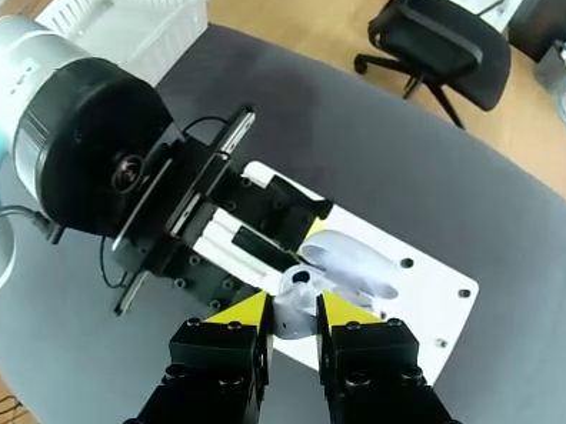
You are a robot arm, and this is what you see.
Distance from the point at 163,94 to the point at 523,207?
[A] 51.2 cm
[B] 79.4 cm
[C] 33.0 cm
A
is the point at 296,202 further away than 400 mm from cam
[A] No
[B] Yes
A
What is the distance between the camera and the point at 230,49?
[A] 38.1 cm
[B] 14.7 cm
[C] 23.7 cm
A
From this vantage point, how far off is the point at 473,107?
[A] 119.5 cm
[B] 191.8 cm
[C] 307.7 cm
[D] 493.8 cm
A
